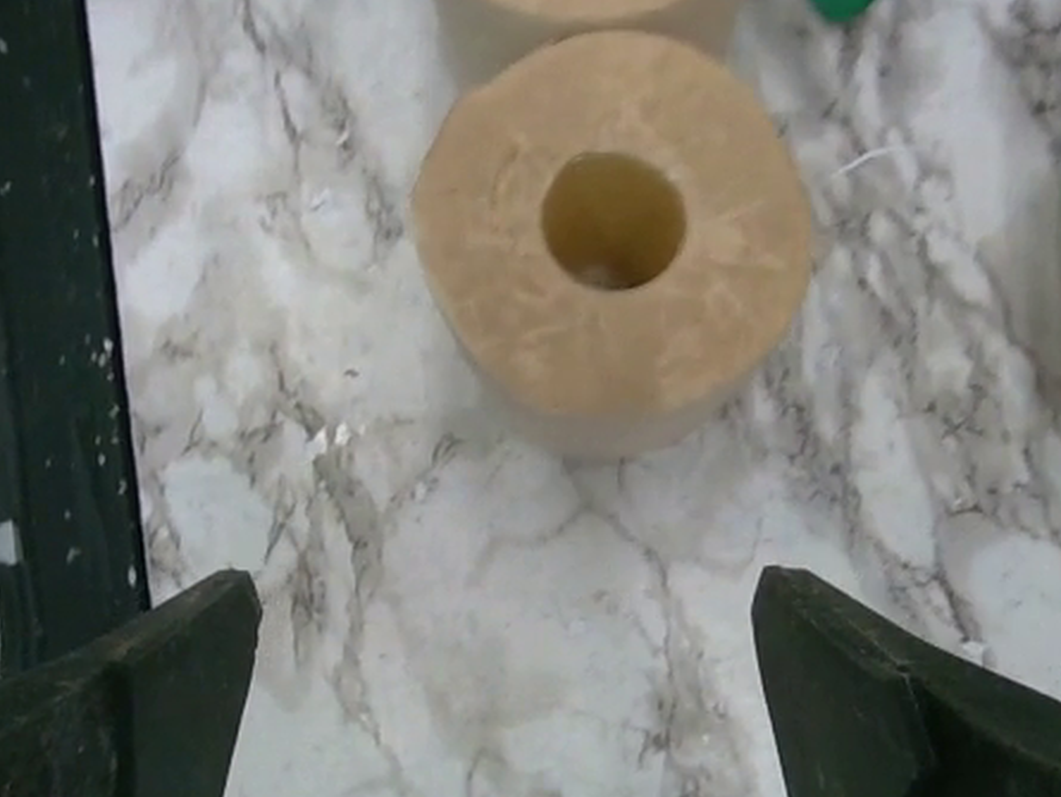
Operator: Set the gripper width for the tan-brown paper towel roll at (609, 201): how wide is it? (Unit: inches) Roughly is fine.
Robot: 4 in
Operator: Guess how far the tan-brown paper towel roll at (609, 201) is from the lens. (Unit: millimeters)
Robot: 274 mm
